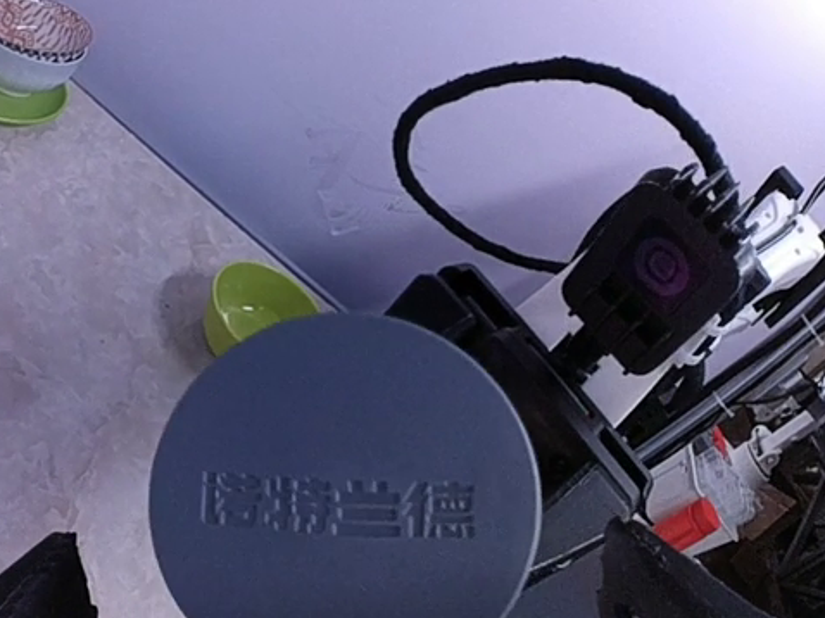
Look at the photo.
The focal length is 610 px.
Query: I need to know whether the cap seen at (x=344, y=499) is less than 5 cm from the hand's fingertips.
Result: yes
